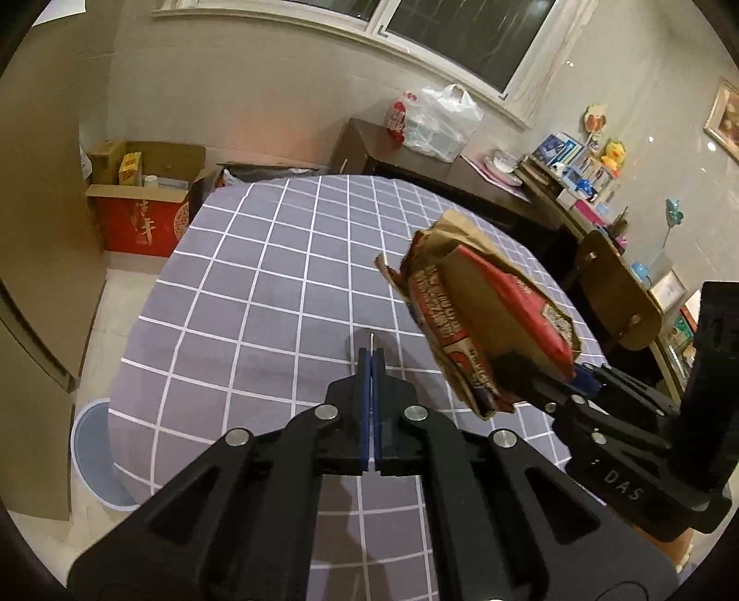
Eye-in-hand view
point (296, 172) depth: 865 millimetres
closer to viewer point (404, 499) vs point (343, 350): Point (404, 499)
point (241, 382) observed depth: 144 millimetres
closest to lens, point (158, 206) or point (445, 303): Point (445, 303)
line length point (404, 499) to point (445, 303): 117 millimetres
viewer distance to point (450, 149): 864 millimetres
